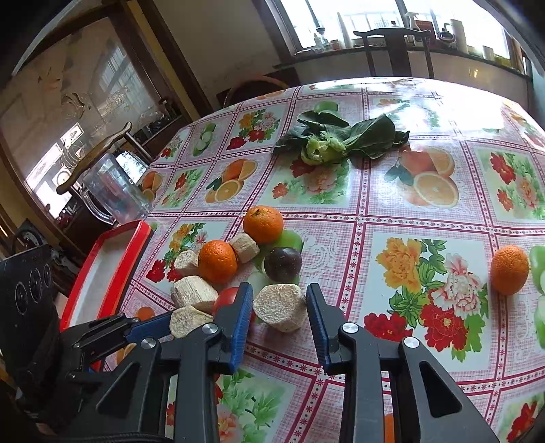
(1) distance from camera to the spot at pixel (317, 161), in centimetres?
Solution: 22.1 centimetres.
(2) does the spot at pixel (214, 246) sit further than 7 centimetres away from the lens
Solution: Yes.
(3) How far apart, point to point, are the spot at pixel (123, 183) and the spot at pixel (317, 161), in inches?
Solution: 13.2 inches.
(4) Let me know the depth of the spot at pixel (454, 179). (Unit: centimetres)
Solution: 14.3 centimetres.
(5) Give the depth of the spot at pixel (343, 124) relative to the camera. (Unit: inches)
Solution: 9.5 inches.
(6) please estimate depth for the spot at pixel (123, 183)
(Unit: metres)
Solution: 0.298 metres.
